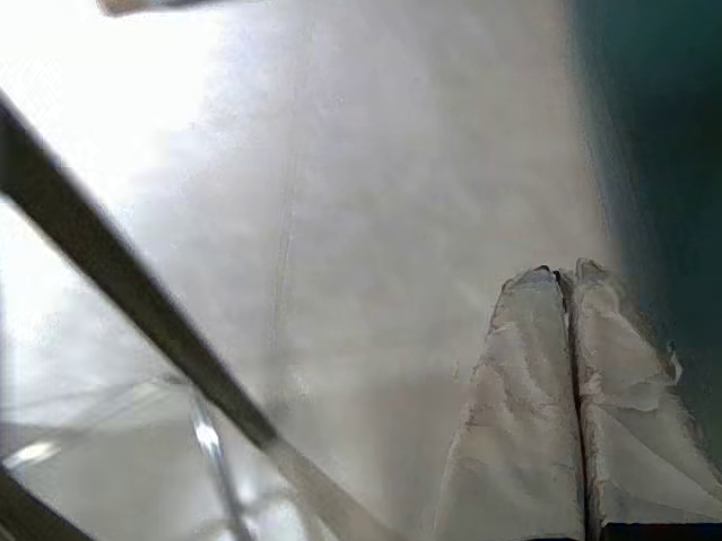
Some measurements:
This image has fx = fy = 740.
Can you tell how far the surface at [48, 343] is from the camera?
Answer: It's about 120.0 cm away.
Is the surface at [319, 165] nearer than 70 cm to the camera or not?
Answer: Nope
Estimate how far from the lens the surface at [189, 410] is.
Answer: Somewhere near 103.0 cm.
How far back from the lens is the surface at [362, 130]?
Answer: It's roughly 137.8 cm from the lens.
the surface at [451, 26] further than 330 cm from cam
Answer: Nope
